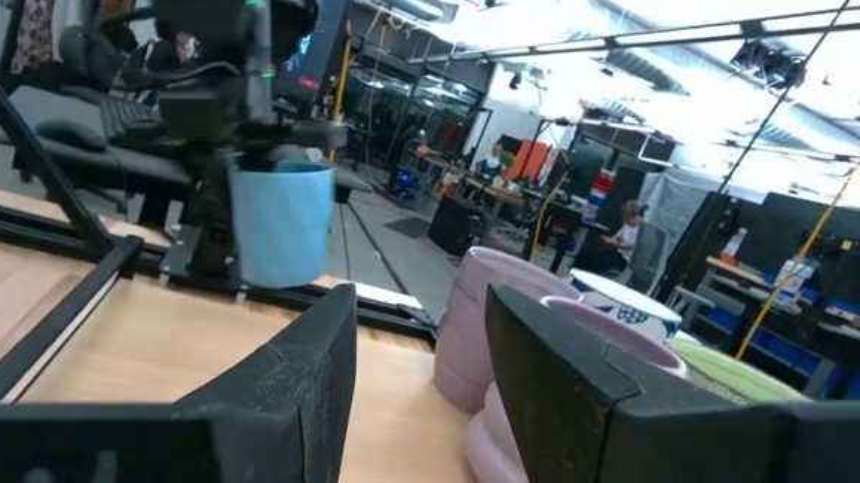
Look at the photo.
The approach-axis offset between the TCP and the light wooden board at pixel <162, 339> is 0.154 metres.
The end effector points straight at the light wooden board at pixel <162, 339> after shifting 0.145 metres left and 0.118 metres down.
